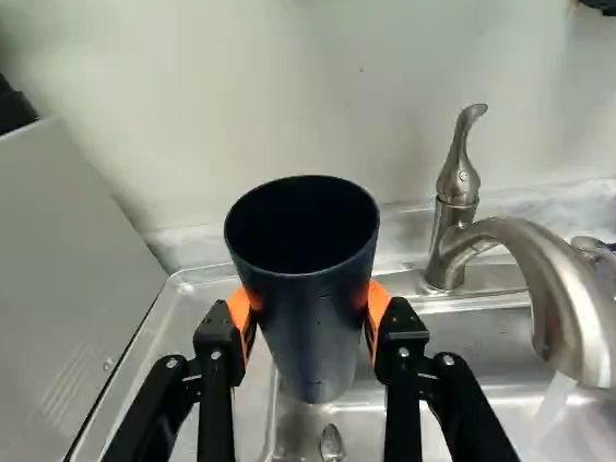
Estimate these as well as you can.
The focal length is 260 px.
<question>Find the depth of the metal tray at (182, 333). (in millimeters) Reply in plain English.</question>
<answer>The distance from the camera to the metal tray at (182, 333) is 455 millimeters.</answer>
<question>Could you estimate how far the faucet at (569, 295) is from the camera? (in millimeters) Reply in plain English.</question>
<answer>The photo places the faucet at (569, 295) at a depth of 157 millimeters.</answer>
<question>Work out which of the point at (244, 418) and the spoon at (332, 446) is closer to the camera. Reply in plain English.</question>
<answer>Between the point at (244, 418) and the spoon at (332, 446), the one that comes first in depth is the point at (244, 418).</answer>
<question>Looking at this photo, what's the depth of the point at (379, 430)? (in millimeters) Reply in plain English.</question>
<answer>Along the camera's viewing axis, the point at (379, 430) is 437 millimeters out.</answer>
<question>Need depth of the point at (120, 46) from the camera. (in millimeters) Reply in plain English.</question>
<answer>From the viewpoint of this photo, the point at (120, 46) is 331 millimeters away.</answer>
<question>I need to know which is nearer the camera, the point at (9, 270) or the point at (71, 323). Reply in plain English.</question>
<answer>Weighing the point at (9, 270) against the point at (71, 323) for camera distance, the nearer is the point at (9, 270).</answer>
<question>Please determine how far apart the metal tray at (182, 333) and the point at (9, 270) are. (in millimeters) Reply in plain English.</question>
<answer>The distance separating the metal tray at (182, 333) and the point at (9, 270) is roughly 275 millimeters.</answer>
